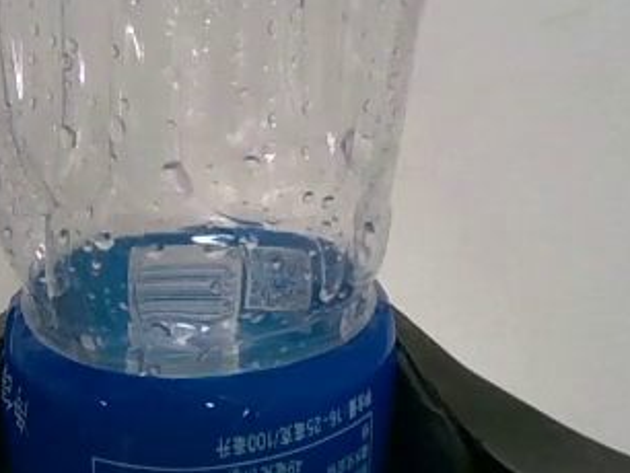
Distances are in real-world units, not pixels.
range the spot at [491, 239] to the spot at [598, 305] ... 5.2 cm
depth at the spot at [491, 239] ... 34.7 cm
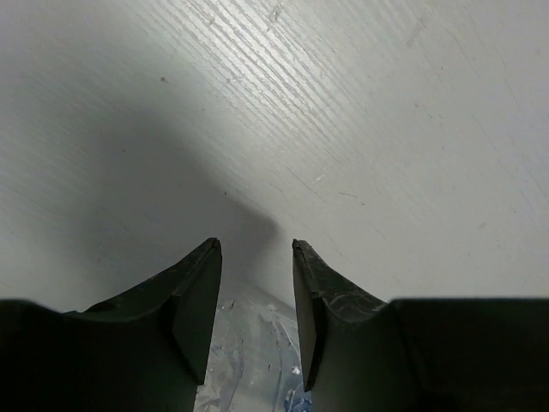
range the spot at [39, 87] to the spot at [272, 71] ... 8.9 cm
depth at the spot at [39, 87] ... 12.4 cm
